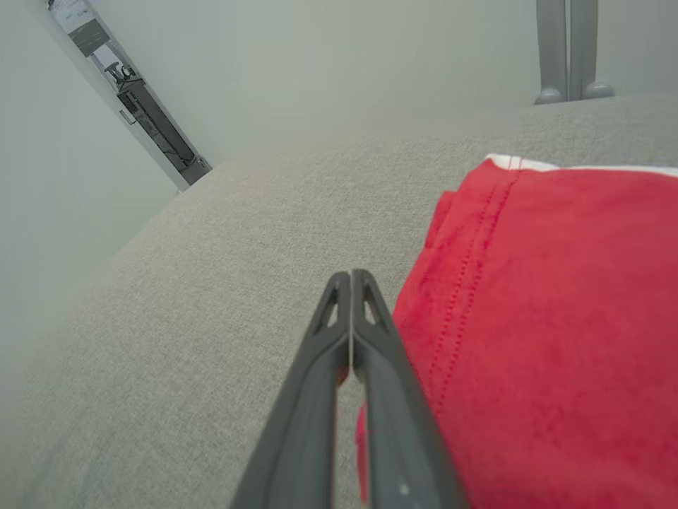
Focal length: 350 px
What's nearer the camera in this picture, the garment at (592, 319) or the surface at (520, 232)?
the garment at (592, 319)
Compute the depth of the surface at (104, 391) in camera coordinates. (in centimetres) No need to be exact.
25 cm
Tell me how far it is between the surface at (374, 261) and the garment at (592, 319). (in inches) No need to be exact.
5 in
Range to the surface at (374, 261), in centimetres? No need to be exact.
22 cm
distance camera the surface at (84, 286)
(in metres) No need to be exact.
0.41 m
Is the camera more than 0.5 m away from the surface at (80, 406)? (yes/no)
no
